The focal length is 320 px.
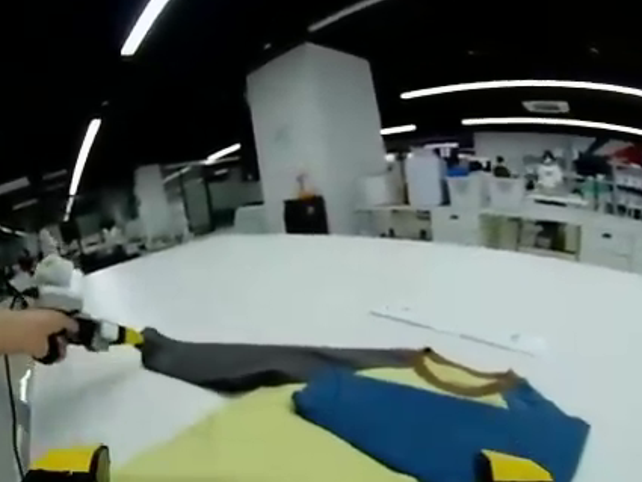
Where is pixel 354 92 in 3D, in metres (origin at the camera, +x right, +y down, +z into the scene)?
(0.408, -1.694, 3.364)

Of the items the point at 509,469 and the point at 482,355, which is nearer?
the point at 509,469

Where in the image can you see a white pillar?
(319,144)

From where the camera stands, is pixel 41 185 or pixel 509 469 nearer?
pixel 509 469

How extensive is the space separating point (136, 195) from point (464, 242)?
4667 mm

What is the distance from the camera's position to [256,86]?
11.381ft

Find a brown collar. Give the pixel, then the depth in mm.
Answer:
(466,375), 327 mm

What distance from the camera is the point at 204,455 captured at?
0.231 m

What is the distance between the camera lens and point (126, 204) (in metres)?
4.422

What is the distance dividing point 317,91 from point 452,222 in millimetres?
1812

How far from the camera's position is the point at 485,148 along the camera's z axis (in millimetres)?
5043

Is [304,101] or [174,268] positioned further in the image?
[304,101]

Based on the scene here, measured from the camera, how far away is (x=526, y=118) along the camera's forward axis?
434.1cm

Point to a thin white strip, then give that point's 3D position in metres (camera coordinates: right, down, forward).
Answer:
(447, 331), at (0.196, 0.129, 0.448)

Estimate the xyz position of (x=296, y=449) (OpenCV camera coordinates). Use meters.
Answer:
(-0.017, 0.179, 0.234)

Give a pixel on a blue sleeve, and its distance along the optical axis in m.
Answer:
(432, 423), 0.252 m

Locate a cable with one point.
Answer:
(14, 423)

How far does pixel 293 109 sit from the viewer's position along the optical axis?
314.3cm

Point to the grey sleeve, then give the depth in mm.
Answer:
(236, 361), 401 mm

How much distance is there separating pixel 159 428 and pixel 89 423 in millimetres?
112

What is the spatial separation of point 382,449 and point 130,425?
0.932ft

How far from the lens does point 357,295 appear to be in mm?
641

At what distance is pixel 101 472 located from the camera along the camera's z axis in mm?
63
